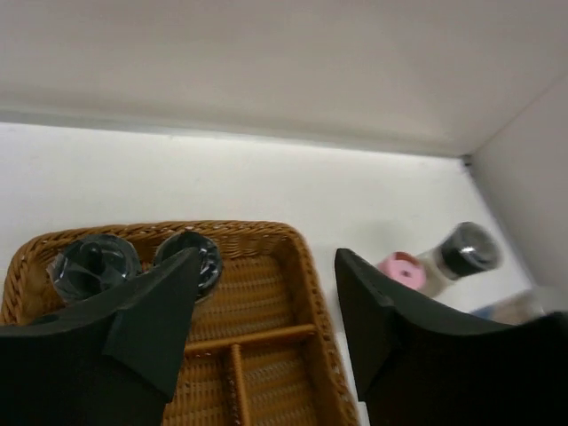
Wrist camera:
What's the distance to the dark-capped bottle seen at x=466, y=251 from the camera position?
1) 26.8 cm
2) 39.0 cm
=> 2
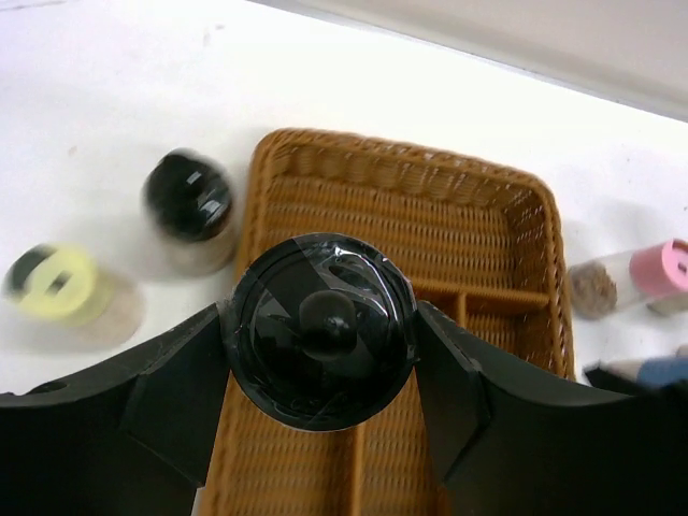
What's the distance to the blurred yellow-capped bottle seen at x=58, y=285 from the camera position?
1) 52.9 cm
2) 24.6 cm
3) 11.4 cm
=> 2
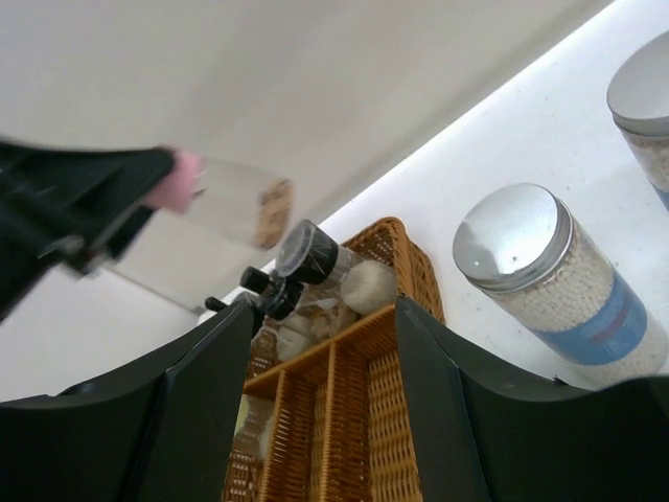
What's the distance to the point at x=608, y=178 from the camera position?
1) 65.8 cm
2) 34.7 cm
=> 2
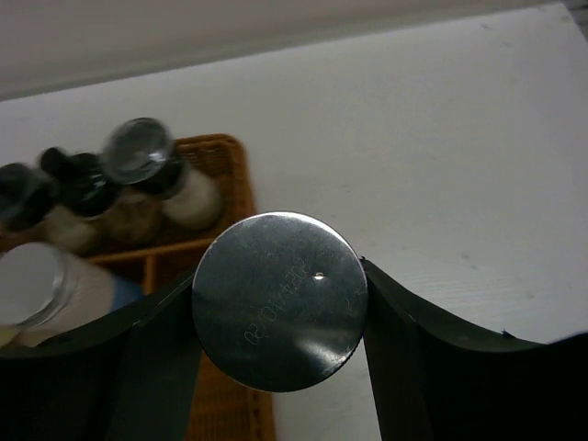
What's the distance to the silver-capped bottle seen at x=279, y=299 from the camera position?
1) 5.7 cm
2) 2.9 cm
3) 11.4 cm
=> 3
